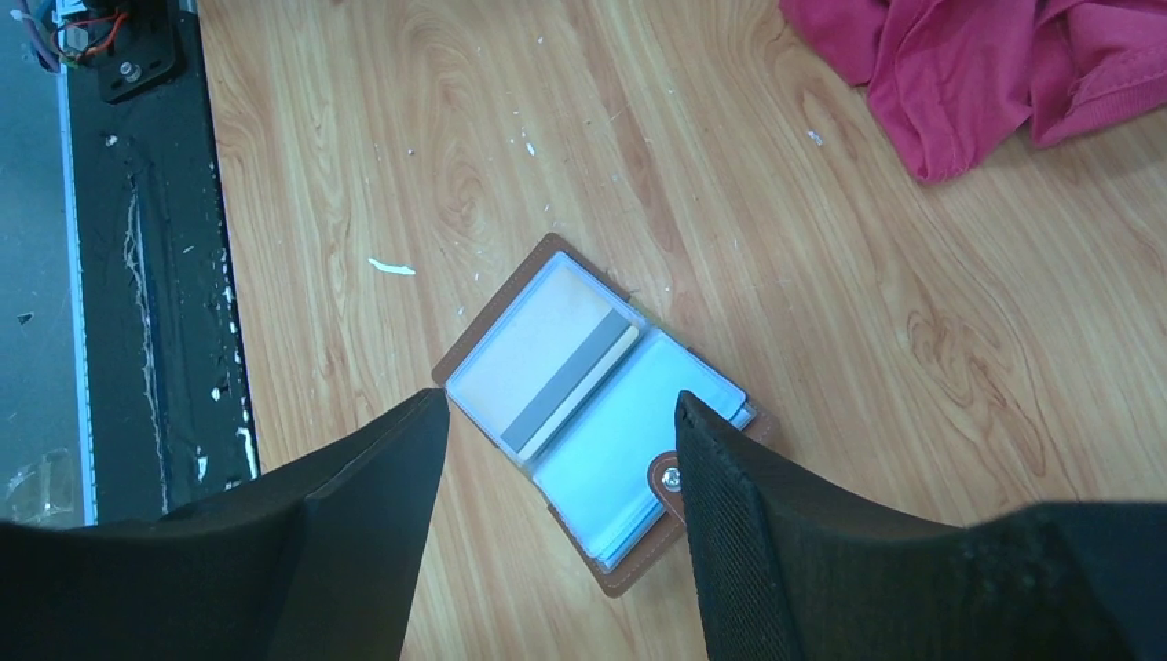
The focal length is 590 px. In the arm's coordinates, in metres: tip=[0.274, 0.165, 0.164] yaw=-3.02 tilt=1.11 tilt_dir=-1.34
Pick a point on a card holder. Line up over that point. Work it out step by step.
Card holder: pixel (560, 364)
Going straight down, the gripper lands at: (629, 432)
Error right in the picture ~ -0.035 m
Error up in the picture ~ 0.035 m
Picture right, in the arm's axes = (cos(yaw), sin(yaw)) = (cos(-3.02), sin(-3.02)) = (-0.993, -0.121)
Picture up, in the arm's axes = (-sin(yaw), cos(yaw)) = (0.121, -0.993)
Move = error right * picture right + error up * picture up = -0.035 * (-0.993, -0.121) + 0.035 * (0.121, -0.993) = (0.039, -0.031) m
New position = tip + move = (0.274, 0.165) + (0.039, -0.031) = (0.313, 0.134) m
Length of the move = sqrt(0.039**2 + (-0.031)**2) = 0.050 m
Already lined up (within 0.02 m)? 0.050 >= 0.02, so no
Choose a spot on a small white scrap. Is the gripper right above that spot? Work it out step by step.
Small white scrap: pixel (379, 265)
Going straight down, the gripper lands at: (629, 432)
Error right in the picture ~ -0.152 m
Error up in the picture ~ 0.101 m
Picture right, in the arm's axes = (cos(yaw), sin(yaw)) = (cos(-3.02), sin(-3.02)) = (-0.993, -0.121)
Picture up, in the arm's axes = (-sin(yaw), cos(yaw)) = (0.121, -0.993)
Move = error right * picture right + error up * picture up = -0.152 * (-0.993, -0.121) + 0.101 * (0.121, -0.993) = (0.163, -0.082) m
New position = tip + move = (0.274, 0.165) + (0.163, -0.082) = (0.437, 0.083) m
Length of the move = sqrt(0.163**2 + (-0.082)**2) = 0.182 m
Lined up (within 0.02 m)? 0.182 >= 0.02, so no
